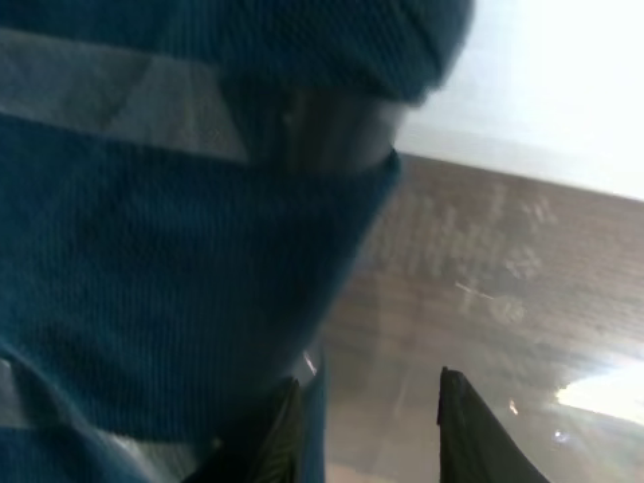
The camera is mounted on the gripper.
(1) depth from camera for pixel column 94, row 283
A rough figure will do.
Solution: 3 inches
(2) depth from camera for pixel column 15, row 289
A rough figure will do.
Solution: 3 inches
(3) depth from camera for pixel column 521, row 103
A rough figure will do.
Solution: 4 inches
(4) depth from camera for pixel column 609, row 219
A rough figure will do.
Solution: 5 inches
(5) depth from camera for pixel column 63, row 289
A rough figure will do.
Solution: 3 inches
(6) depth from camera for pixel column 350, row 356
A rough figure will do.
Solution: 6 inches
